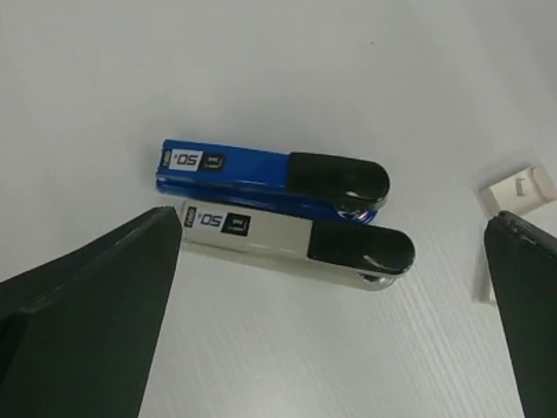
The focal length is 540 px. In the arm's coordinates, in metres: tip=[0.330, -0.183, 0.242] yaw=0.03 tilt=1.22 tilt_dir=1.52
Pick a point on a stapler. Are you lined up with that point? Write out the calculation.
Stapler: pixel (235, 165)
Where the gripper would land, going straight down: (264, 296)
Error right in the picture: about -0.025 m
Error up in the picture: about 0.074 m
Picture right, in the arm's axes = (cos(yaw), sin(yaw)) = (cos(0.03), sin(0.03)) = (1.000, 0.030)
Picture up, in the arm's axes = (-sin(yaw), cos(yaw)) = (-0.030, 1.000)
Move = error right * picture right + error up * picture up = -0.025 * (1.000, 0.030) + 0.074 * (-0.030, 1.000) = (-0.027, 0.073) m
Target = tip + move = (0.330, -0.183) + (-0.027, 0.073) = (0.303, -0.110) m
Length of the move = sqrt((-0.027)^2 + 0.073^2) = 0.078 m
Lined up (within 0.02 m)? 0.078 >= 0.02, so no
